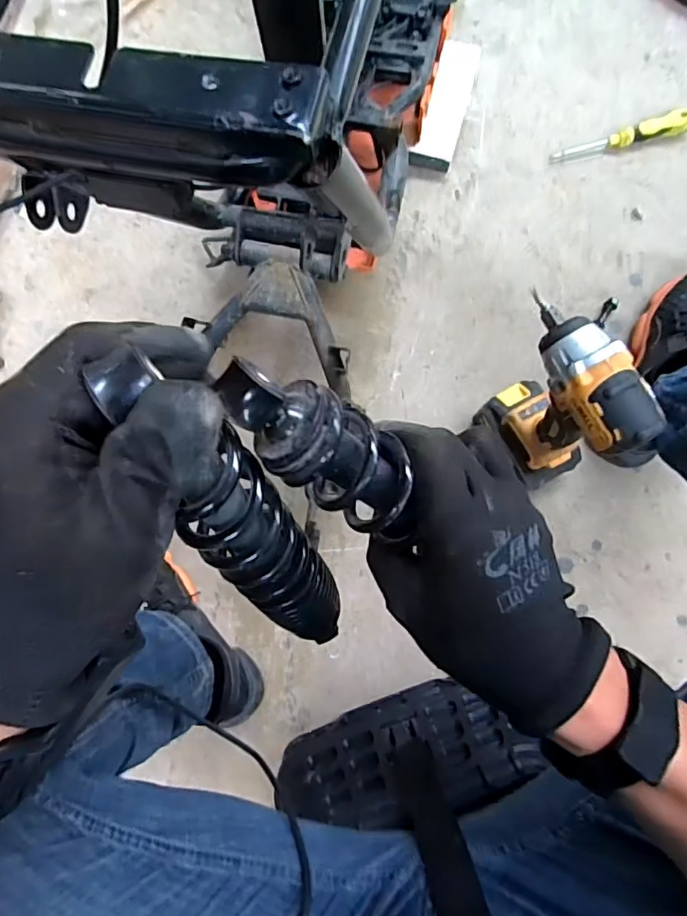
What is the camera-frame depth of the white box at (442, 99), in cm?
75.9
